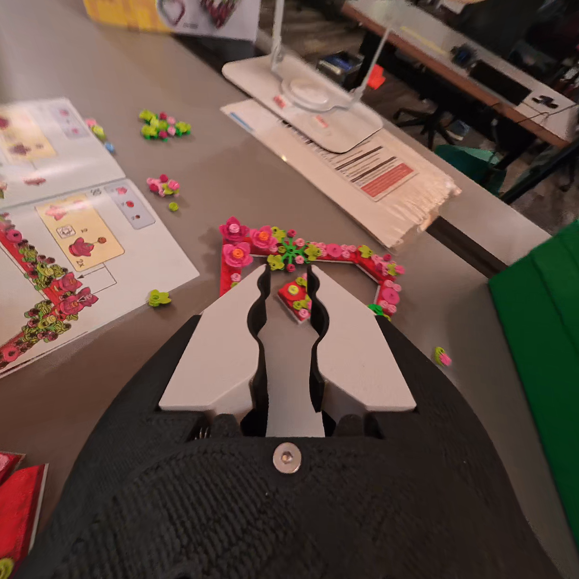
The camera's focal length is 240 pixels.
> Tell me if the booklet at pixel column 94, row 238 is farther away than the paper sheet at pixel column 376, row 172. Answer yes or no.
No
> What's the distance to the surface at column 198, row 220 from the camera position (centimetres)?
22.5
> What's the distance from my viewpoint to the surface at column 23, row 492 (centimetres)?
11.5
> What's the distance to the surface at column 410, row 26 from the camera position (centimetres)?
125.4
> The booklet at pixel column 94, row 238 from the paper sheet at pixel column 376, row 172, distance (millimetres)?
328
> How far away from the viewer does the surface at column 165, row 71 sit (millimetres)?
320
